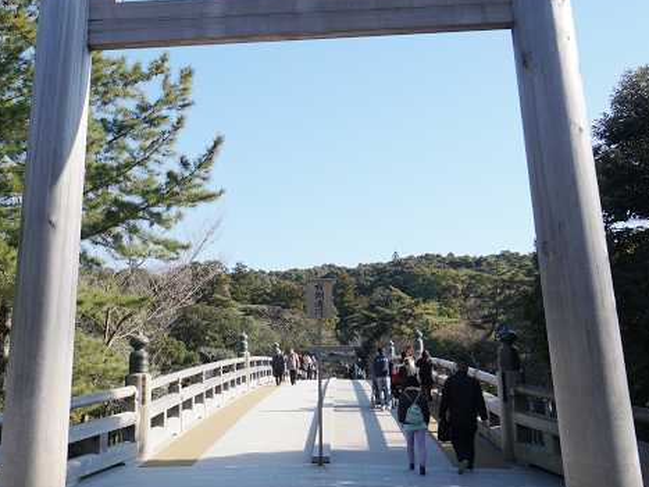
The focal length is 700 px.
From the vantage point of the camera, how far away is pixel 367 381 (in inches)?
1118

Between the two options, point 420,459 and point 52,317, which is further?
point 420,459

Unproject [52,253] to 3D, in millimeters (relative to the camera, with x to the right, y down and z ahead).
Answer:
(-1911, 74, 4756)

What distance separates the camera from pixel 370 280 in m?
68.6

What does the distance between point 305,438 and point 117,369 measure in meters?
4.46

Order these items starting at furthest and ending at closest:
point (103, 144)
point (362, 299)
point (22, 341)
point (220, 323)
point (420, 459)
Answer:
point (362, 299) > point (220, 323) > point (103, 144) > point (420, 459) > point (22, 341)

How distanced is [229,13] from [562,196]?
106 inches

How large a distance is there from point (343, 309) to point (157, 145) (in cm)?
3848

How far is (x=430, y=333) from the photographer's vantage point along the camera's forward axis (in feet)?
125

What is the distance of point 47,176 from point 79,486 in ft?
14.7

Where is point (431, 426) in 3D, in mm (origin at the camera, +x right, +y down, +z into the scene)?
(1859, 3242, 13506)

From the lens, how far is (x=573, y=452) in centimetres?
480

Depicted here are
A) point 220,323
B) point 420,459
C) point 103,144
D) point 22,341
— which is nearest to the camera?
point 22,341

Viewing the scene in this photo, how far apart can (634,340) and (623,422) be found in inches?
187

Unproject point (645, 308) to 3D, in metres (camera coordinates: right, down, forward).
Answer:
(3.66, 0.70, 8.77)

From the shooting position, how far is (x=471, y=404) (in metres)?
8.97

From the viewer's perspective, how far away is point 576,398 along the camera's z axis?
15.6 ft

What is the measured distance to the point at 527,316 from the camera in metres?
11.0

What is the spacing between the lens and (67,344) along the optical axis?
485 centimetres

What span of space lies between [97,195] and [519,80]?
363 inches

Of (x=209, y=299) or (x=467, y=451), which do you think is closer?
(x=467, y=451)

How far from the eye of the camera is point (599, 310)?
15.5ft

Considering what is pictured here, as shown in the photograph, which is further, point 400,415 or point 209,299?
point 209,299
